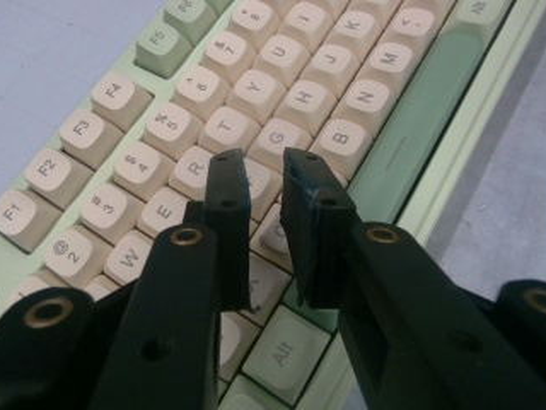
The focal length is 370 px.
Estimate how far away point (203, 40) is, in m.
0.154
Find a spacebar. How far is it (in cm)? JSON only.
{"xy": [388, 175], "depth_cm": 11.8}
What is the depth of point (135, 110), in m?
0.143
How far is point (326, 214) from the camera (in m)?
0.079
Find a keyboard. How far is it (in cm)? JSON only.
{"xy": [362, 81], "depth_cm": 13.3}
